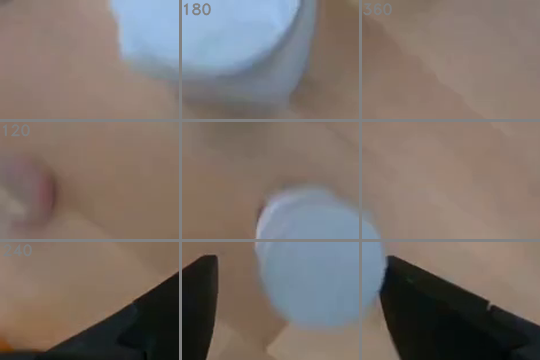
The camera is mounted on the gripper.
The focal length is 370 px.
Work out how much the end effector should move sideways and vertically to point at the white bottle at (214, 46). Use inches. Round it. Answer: left: 1 and up: 2
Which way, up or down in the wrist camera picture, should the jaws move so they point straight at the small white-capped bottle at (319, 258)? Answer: up
